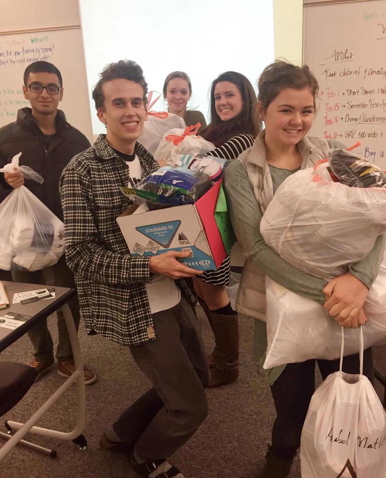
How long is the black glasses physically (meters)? 0.14m.
